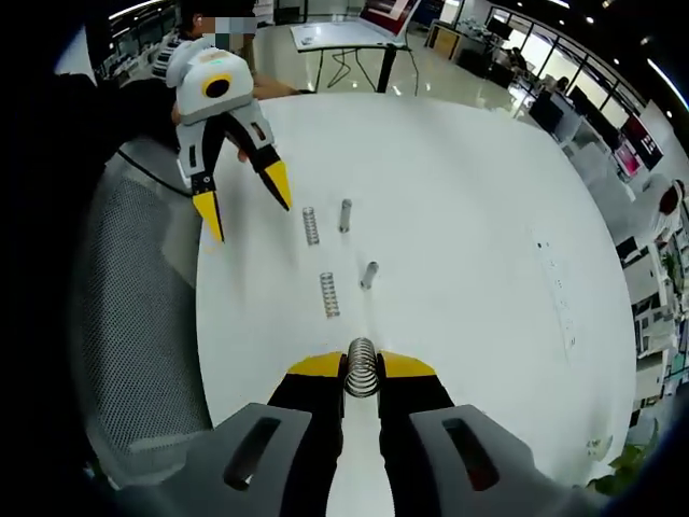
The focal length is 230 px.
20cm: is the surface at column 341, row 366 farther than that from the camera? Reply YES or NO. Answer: NO.
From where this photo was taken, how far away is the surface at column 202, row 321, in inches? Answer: Approximately 9.3in.
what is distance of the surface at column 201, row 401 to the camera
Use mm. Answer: Approximately 200mm.
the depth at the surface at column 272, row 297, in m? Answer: Approximately 0.259m.
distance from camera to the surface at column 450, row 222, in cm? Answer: Approximately 33.3cm.
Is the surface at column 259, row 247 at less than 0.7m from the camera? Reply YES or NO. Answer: YES.
